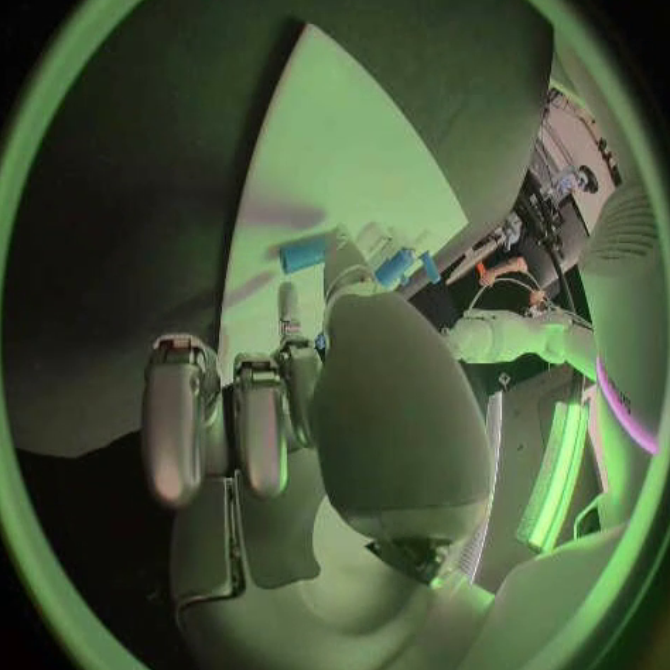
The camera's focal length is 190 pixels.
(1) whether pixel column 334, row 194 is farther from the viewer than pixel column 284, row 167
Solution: Yes
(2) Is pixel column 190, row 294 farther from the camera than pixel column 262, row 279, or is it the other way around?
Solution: pixel column 262, row 279
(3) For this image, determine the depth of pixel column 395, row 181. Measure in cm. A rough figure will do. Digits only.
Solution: 12
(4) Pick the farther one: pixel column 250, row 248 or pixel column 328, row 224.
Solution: pixel column 328, row 224
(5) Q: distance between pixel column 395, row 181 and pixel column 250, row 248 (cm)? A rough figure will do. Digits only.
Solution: 11
